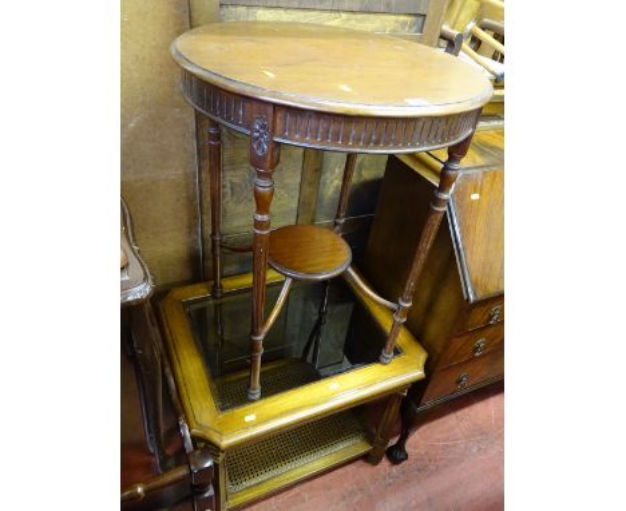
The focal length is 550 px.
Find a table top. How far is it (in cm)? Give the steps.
Location: (332, 70)
Endpoints: (171, 46), (490, 91)
Apparent size = sqrt((490 - 171)^2 + (91 - 46)^2) = 322 px
Actual size ≈ 64.2 cm
Distance from the camera = focal length * actual size / apparent size = 550 * 64.2 / 322 = 109.7 cm
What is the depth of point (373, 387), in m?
1.539
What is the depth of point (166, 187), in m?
1.583
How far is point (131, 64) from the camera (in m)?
1.354
